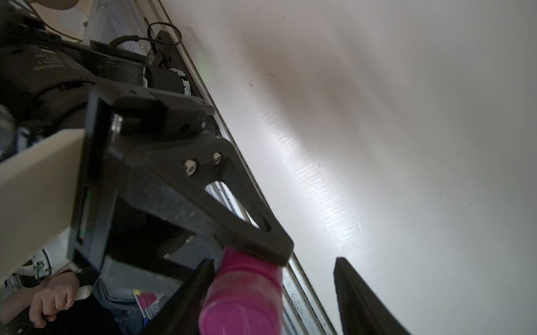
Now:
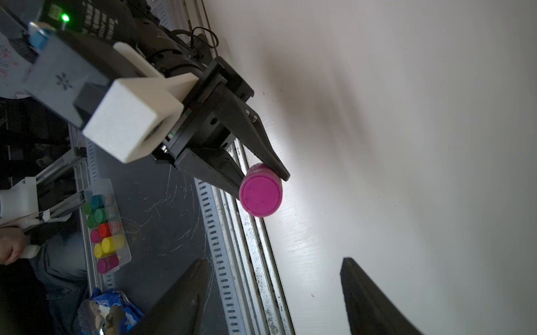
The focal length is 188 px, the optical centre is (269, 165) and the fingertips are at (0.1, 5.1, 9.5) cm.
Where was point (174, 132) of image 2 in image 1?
[84, 230]
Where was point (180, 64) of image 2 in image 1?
[69, 108]
